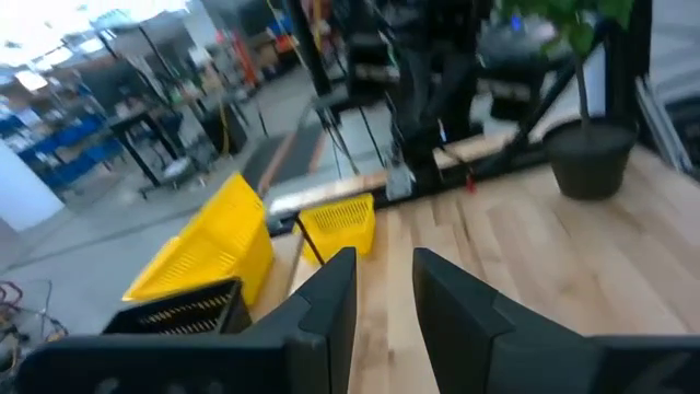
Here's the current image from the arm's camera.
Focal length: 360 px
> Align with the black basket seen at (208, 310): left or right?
Left
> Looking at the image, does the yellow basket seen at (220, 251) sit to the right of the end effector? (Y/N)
N
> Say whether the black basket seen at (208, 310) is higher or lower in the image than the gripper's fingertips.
Lower
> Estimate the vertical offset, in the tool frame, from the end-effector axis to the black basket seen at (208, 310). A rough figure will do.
Down 7 inches
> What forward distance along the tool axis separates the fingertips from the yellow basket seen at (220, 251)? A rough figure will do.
About 11 inches
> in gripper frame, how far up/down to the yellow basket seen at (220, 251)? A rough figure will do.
Down 6 inches
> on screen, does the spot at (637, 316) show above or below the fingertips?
Below
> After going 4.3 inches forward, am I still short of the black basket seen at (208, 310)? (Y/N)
Y
